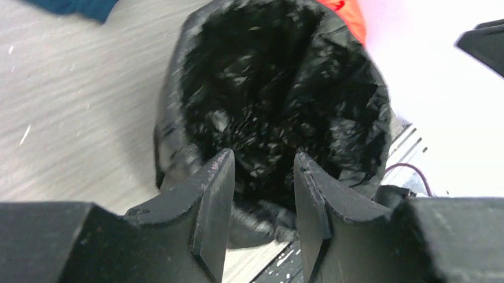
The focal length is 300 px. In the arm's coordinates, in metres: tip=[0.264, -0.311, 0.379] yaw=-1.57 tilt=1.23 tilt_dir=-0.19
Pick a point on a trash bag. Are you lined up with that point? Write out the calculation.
Trash bag: at (275, 91)
Spot straight below the gripper: (155, 195)
Error right in the picture: about 0.131 m
Error up in the picture: about 0.146 m
Picture right, in the arm's axes = (cos(yaw), sin(yaw)) = (cos(-1.57), sin(-1.57)) = (0.001, -1.000)
Picture up, in the arm's axes = (-sin(yaw), cos(yaw)) = (1.000, 0.001)
Move = error right * picture right + error up * picture up = 0.131 * (0.001, -1.000) + 0.146 * (1.000, 0.001) = (0.146, -0.131) m
Target = tip + move = (0.264, -0.311) + (0.146, -0.131) = (0.410, -0.442) m
Length of the move = sqrt(0.146^2 + (-0.131)^2) = 0.196 m
Lined up (within 0.02 m)? 0.196 >= 0.02, so no
